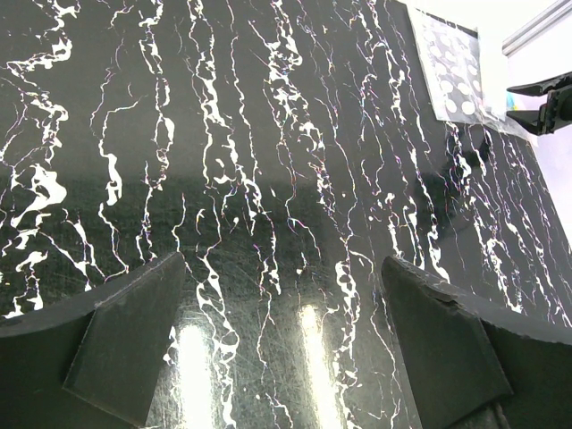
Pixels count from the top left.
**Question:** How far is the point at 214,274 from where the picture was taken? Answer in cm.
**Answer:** 34.6 cm.

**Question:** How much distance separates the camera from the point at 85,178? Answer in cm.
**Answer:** 31.9 cm.

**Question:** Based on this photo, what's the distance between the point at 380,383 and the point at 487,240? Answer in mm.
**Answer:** 321 mm.

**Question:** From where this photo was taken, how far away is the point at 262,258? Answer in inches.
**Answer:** 14.8 in.

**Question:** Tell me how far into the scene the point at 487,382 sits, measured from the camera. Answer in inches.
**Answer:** 3.0 in.

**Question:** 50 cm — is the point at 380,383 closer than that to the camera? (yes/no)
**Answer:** Yes.

